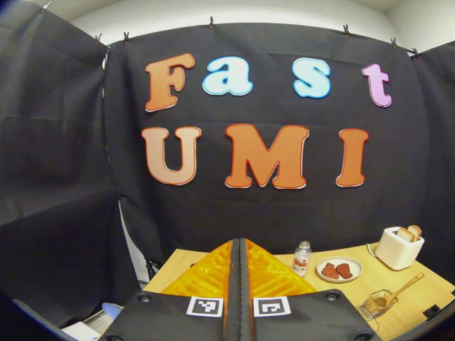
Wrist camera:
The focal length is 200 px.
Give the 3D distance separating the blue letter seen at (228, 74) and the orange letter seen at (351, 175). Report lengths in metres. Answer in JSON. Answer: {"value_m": 0.793}
